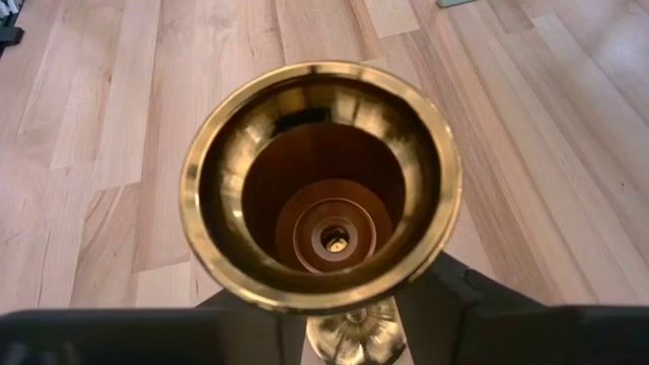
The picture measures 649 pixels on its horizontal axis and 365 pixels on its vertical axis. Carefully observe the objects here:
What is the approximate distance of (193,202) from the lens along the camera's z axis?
0.211ft

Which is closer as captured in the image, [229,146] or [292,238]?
[229,146]

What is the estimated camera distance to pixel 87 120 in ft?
1.055

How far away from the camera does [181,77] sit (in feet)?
1.083

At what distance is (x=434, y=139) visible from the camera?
0.064 metres

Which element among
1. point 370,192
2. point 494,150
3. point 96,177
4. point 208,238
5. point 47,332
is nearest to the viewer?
point 47,332

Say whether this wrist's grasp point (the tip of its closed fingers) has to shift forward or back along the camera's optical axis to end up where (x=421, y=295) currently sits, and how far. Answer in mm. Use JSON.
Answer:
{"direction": "back", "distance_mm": 28}

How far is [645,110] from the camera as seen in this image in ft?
0.827

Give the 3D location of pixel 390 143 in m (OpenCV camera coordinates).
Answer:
(0.016, -0.010, 0.077)

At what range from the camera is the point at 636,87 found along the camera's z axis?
0.261 m

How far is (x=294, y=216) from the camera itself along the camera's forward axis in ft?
0.320

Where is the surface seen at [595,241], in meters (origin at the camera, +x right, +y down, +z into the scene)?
(0.179, 0.037, 0.214)

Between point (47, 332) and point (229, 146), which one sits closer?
point (47, 332)

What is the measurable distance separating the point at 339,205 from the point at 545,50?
29.5 cm

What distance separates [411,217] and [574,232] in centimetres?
21.4

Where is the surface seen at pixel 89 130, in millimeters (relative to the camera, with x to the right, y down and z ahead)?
(-224, -53, 315)

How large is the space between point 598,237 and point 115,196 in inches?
14.28

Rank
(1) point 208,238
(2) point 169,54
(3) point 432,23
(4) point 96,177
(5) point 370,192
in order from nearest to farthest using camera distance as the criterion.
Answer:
(1) point 208,238
(5) point 370,192
(4) point 96,177
(3) point 432,23
(2) point 169,54

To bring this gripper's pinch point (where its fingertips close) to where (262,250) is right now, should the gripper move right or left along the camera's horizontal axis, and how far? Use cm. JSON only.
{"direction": "left", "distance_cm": 2.4}

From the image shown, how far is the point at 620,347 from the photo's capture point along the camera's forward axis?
3.6 cm

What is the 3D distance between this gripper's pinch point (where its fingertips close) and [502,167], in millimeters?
186

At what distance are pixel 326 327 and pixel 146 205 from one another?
0.174 metres

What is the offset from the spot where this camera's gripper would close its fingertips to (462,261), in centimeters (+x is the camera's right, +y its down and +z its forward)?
(8.3, 3.2, 10.9)

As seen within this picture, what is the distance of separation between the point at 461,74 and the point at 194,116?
0.797 ft

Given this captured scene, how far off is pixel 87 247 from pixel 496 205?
1.023 feet

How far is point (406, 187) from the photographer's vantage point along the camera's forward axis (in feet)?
0.244

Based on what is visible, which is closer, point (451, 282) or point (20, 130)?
point (451, 282)
